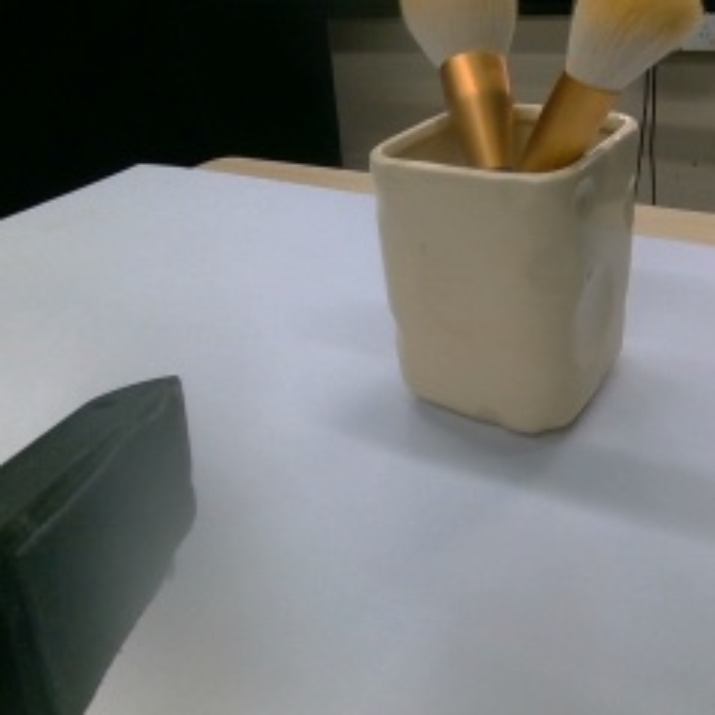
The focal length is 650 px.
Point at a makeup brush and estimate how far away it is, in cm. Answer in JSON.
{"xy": [627, 31], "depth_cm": 18.2}
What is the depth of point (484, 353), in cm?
24.0
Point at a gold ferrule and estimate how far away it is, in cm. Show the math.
Pixel: (475, 70)
Edges: (450, 115), (512, 106)
Span in the image = sqrt((512 - 450)^2 + (115 - 106)^2) = 63 px
True span: about 2.4 cm
Distance = focal length * true span / span in the image = 650 * 2.4 / 63 = 24.8 cm
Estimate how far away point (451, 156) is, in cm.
26.8
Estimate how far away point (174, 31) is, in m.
1.393
